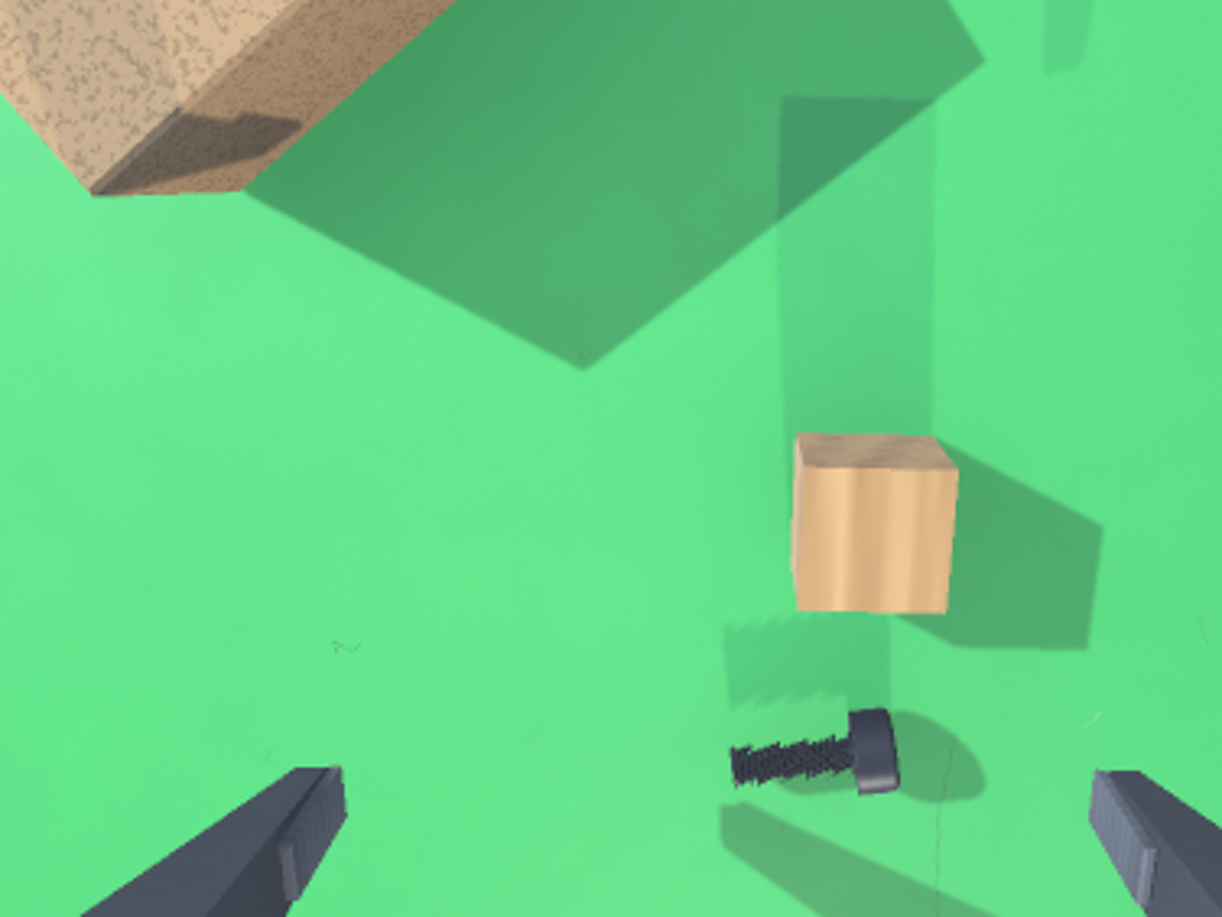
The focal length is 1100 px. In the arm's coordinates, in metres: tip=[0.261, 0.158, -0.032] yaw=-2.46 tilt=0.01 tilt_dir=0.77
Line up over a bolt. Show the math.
Bolt: pixel (840, 752)
Going straight down, the gripper lands at: (720, 659)
Error right in the picture ≈ 0.023 m
Error up in the picture ≈ -0.013 m
Picture right, in the arm's axes = (cos(yaw), sin(yaw)) = (cos(-2.46), sin(-2.46)) = (-0.777, -0.630)
Picture up, in the arm's axes = (-sin(yaw), cos(yaw)) = (0.630, -0.777)
Move = error right · picture right + error up · picture up = 0.023 · (-0.777, -0.630) + (-0.013) · (0.630, -0.777) = (-0.026, -0.004) m
Goal = tip + move = (0.261, 0.158) + (-0.026, -0.004) = (0.235, 0.154) m
Length of the move = √((-0.026)² + (-0.004)²) = 0.026 m
Lined up before moving (within 0.02 m)? 0.026 ≥ 0.02, so no
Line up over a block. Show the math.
Block: pixel (872, 521)
Going straight down, the gripper lands at: (720, 659)
Error right in the picture ≈ 0.024 m
Error up in the picture ≈ 0.035 m
Picture right, in the arm's axes = (cos(yaw), sin(yaw)) = (cos(-2.46), sin(-2.46)) = (-0.777, -0.630)
Picture up, in the arm's axes = (-sin(yaw), cos(yaw)) = (0.630, -0.777)
Move = error right · picture right + error up · picture up = 0.024 · (-0.777, -0.630) + 0.035 · (0.630, -0.777) = (0.003, -0.042) m
Goal = tip + move = (0.261, 0.158) + (0.003, -0.042) = (0.264, 0.116) m
Length of the move = √(0.003² + (-0.042)²) = 0.042 m
Lined up before moving (within 0.02 m)? 0.042 ≥ 0.02, so no
